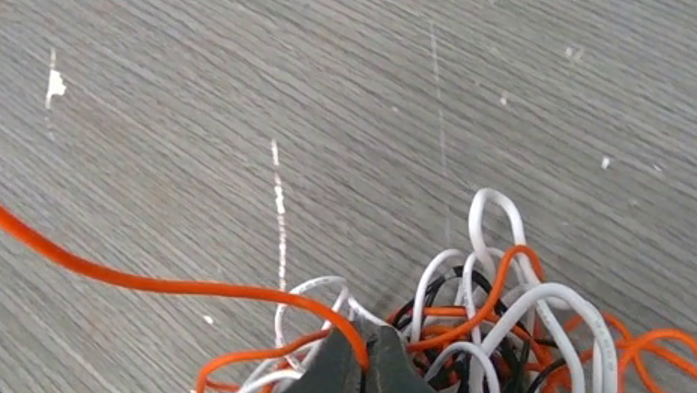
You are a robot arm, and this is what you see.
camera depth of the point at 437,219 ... 19.0 cm
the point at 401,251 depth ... 19.1 cm
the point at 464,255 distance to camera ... 18.3 cm
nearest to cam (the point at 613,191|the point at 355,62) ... The point at 613,191
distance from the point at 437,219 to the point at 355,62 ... 5.9 cm
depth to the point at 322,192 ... 20.4 cm
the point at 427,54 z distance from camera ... 20.4 cm
